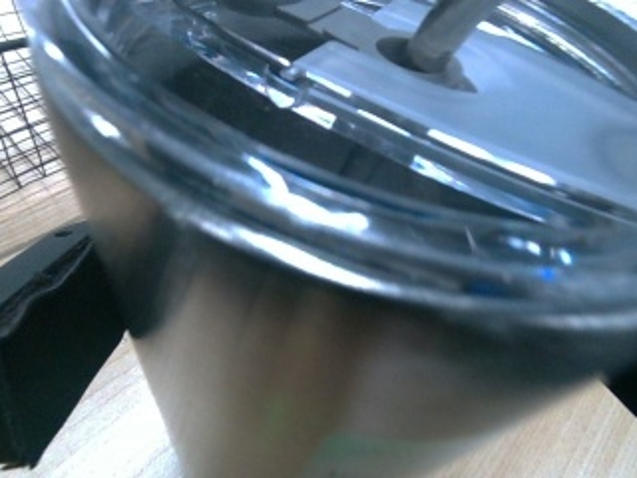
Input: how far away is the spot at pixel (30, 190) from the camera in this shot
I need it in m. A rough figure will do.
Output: 0.23 m
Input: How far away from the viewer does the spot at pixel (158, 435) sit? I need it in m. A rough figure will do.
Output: 0.16 m
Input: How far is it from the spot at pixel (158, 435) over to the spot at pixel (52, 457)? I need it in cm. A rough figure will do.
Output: 4 cm
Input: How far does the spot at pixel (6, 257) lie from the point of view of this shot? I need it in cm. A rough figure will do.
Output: 20 cm
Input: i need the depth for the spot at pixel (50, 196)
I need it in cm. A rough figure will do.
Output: 23 cm
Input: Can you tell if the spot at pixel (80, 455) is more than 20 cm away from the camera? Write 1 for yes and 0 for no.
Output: 0
